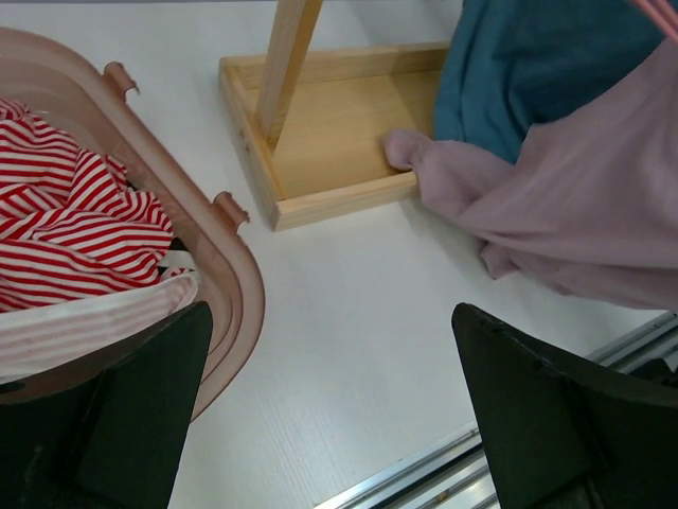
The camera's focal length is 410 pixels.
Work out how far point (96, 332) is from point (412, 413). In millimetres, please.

roughly 338 mm

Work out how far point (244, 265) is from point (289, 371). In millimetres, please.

roughly 142 mm

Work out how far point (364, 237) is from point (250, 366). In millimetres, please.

roughly 221 mm

